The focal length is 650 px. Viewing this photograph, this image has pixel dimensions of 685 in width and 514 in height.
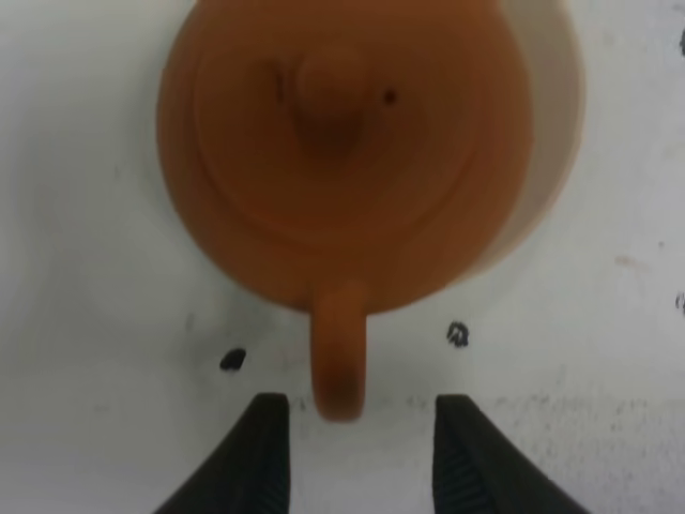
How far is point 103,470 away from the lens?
0.706 ft

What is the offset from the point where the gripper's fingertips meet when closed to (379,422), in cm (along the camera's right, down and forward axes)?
(0.6, 2.0, 7.8)

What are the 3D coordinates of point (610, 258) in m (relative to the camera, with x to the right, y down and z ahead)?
(0.074, -0.001, 0.186)

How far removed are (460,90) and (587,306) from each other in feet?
0.28

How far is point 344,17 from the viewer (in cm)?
12.9

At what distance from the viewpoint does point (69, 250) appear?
209 mm

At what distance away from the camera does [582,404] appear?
0.630ft

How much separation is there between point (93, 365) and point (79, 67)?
0.09 m

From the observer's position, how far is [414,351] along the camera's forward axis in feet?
0.65

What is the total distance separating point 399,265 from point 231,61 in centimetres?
5.5

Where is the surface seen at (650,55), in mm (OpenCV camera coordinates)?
(81, -55, 177)

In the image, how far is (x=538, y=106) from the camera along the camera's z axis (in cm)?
18.2

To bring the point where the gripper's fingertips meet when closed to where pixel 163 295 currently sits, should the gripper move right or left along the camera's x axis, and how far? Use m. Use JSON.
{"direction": "left", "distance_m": 0.062}

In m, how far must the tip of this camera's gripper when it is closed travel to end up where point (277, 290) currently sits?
0.04

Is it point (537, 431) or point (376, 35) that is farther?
point (537, 431)

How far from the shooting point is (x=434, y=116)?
13.2 cm

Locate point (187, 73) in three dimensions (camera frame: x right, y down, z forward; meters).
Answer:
(-0.035, -0.040, 0.141)

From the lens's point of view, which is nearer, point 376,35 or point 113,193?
point 376,35

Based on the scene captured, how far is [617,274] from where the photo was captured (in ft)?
0.61

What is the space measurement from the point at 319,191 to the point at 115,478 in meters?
0.14

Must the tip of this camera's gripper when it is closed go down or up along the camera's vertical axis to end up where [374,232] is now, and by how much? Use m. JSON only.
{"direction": "up", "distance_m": 0.036}

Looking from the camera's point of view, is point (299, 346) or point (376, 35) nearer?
point (376, 35)

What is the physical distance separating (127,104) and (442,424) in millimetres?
146

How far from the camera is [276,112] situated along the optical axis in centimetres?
13.1
